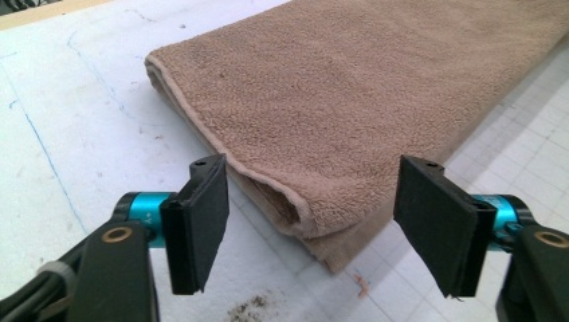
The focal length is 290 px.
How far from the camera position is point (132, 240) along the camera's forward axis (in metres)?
0.06

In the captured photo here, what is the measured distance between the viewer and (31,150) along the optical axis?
0.18 metres

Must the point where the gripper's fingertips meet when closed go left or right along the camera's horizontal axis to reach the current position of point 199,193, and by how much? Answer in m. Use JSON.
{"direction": "left", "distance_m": 0.032}

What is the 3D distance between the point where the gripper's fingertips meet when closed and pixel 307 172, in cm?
4.3

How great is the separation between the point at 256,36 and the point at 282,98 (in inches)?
2.94

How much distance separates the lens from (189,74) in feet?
0.66

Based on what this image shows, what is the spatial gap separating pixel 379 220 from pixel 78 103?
0.22 meters

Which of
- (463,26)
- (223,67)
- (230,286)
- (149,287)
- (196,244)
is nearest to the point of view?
(149,287)

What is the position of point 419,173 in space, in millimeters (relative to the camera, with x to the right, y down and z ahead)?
(41, 4, 89)

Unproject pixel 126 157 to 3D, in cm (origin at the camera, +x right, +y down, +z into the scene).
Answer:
(-9.9, -0.2, 18.3)

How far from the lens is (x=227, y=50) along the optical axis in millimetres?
219

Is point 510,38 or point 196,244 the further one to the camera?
point 510,38

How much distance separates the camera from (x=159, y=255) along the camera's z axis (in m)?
0.14

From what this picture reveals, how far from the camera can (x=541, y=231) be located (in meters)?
0.06

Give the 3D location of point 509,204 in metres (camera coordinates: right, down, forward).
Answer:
(0.058, 0.011, 0.075)

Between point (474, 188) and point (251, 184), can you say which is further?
point (474, 188)

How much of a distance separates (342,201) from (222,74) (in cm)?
12.7

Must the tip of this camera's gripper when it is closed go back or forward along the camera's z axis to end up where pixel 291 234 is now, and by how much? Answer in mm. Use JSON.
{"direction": "forward", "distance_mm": 26}

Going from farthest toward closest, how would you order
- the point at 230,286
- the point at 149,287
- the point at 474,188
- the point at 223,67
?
the point at 223,67 > the point at 474,188 > the point at 230,286 > the point at 149,287

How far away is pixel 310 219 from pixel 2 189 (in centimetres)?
17.8

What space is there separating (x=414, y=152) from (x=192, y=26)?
0.24m

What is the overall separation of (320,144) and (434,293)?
0.10 metres

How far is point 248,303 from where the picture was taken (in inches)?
5.28

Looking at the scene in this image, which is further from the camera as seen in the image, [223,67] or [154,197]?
[223,67]

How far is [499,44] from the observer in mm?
238

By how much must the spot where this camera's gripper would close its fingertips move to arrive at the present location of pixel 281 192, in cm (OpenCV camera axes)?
(-1.1, 0.7, 1.8)

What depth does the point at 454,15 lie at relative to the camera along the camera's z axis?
0.27 metres
